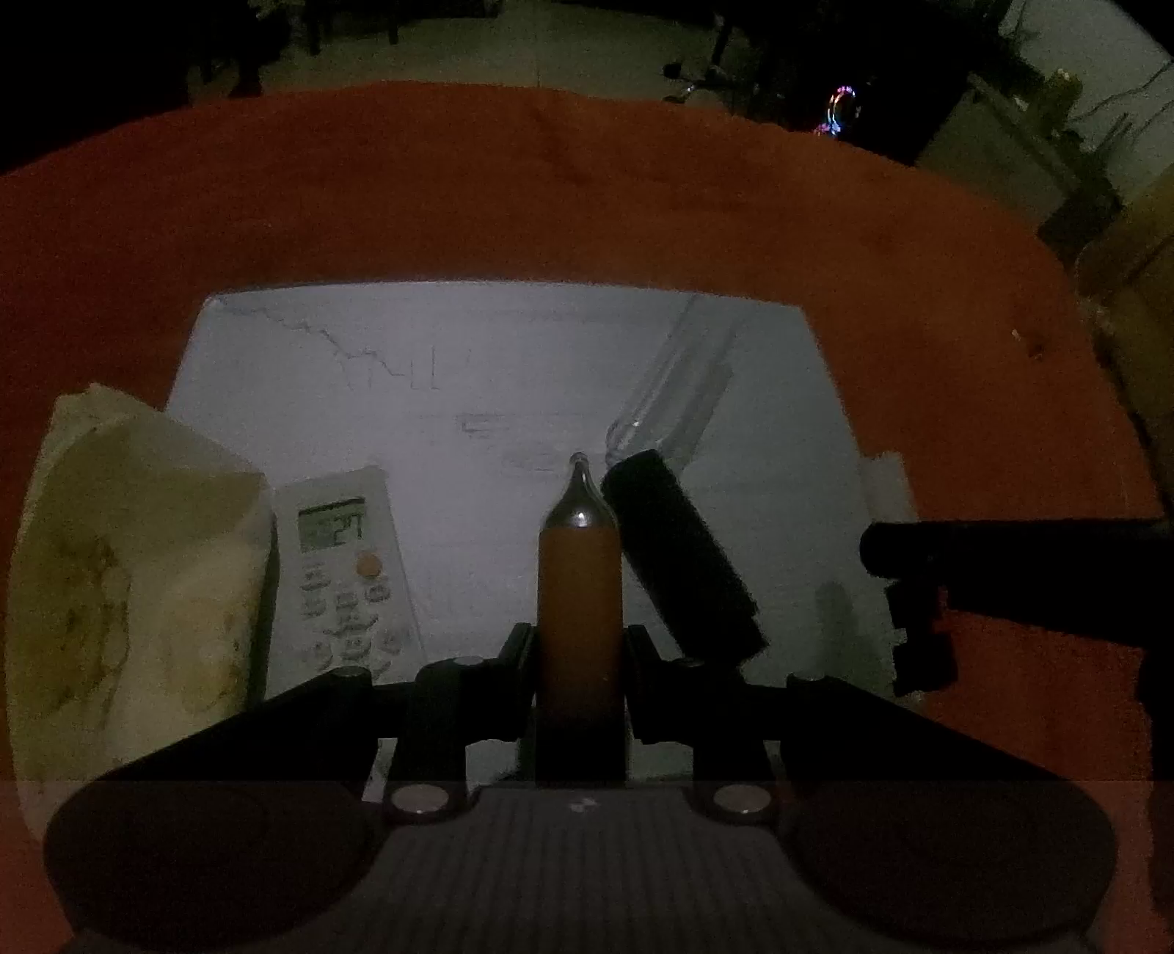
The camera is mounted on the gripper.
Which way, left or right in the camera view, would the orange bottle at pixel (579, 587) need to slide to close the horizontal gap with the white remote? Left.
Imagine looking back at the camera from the far side of the scene. Would the black cylinder at pixel (678, 557) be on your left or right compared to the white remote? Left.
To get the black cylinder at pixel (678, 557) sliding away from the cream pouch, which side of it do I hit, right or left, camera view? Left.
Which way, right or left, should you tell someone standing in front of the camera and facing it to turn so the cream pouch is straight ahead? Right.
If an ultrasonic sensor beside the lens pinged both, which echo would return last: the black cylinder at pixel (678, 557) or the cream pouch? The black cylinder.
In the OpenGL convention, where the camera looks down the negative z axis, which object has the more negative z value, the orange bottle at pixel (579, 587) or the black cylinder at pixel (678, 557)? The black cylinder.
